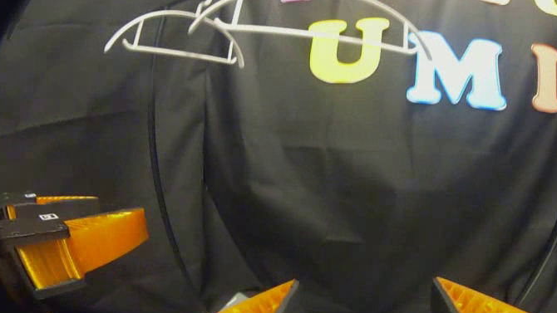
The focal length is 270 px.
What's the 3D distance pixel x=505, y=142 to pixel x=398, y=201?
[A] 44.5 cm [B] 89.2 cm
[A] 44.5 cm
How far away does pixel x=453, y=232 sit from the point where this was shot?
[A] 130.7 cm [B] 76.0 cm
[B] 76.0 cm
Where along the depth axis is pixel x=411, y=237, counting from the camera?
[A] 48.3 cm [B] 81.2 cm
[B] 81.2 cm
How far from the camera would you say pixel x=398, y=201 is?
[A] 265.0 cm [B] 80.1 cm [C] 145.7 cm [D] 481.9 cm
[B] 80.1 cm
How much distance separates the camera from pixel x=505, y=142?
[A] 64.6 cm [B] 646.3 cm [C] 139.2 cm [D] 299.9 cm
[A] 64.6 cm
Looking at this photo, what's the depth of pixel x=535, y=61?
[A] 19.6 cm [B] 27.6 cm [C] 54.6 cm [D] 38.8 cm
[C] 54.6 cm
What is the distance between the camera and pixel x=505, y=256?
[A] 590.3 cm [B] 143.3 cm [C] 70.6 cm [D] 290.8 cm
[C] 70.6 cm
